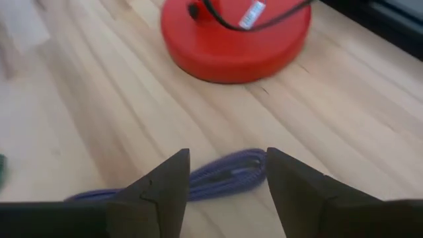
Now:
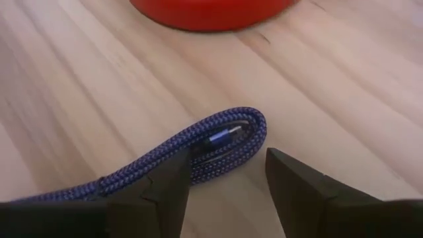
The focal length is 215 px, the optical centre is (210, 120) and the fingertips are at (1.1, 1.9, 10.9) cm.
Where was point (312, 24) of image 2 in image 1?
[299, 82]
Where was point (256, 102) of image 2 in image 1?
[260, 138]
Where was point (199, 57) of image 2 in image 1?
[218, 101]
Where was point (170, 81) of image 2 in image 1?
[198, 118]
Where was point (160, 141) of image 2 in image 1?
[195, 167]
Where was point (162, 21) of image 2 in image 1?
[192, 74]
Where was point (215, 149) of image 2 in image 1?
[233, 177]
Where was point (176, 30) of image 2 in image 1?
[202, 81]
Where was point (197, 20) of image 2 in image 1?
[218, 77]
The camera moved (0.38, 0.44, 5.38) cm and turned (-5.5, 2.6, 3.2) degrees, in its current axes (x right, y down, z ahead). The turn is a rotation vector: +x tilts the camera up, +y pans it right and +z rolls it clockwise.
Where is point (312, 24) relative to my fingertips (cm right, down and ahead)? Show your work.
Match in image 1: (299, 82)
Lens distortion: small
With the camera's turn undone = (299, 82) rotated by (5.5, -2.6, -3.2) degrees = (287, 56)
Disparity in y = 56 − 24 = 32 px
Pixels from centre = 56 − 120 = -64 px
Depth = (focal length × move down − pixels from centre × move ahead) ÷ disparity = (215 × 0.44 − (-64) × 5.38) ÷ 32 = (94.6 − (-344.32)) ÷ 32 = 438.92 ÷ 32 = 13.7 cm
Right of the camera = (x − centre x) × depth ÷ focal length = (312 − 210) × 13.7 ÷ 215 = 6.5 cm
Down from the camera = (y − centre y) × depth ÷ focal length = (24 − 120) × 13.7 ÷ 215 = -6.1 cm
Offset = (right, down, depth) − fingertips = (6.5, -6.1, 13.7) − (1.1, 1.9, 10.9) = (5.4, -8.0, 2.8) cm
Between the fingers? no
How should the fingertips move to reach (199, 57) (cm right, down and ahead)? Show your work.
Match in image 1: (218, 101)
Lens distortion: small
With the camera's turn undone = (218, 101) rotated by (5.5, -2.6, -3.2) degrees = (207, 80)
Disparity in y = 80 − 57 = 23 px
Pixels from centre = 80 − 120 = -40 px
Depth = (focal length × move down − pixels from centre × move ahead) ÷ disparity = (215 × 0.44 − (-40) × 5.38) ÷ 23 = (94.6 − (-215.2)) ÷ 23 = 309.8 ÷ 23 = 13.5 cm
Right of the camera = (x − centre x) × depth ÷ focal length = (199 − 210) × 13.5 ÷ 215 = -0.7 cm
Down from the camera = (y − centre y) × depth ÷ focal length = (57 − 120) × 13.5 ÷ 215 = -4.0 cm
Offset = (right, down, depth) − fingertips = (-0.7, -4.0, 13.5) − (1.1, 1.9, 10.9) = (-1.8, -5.9, 2.6) cm
Between the fingers? no
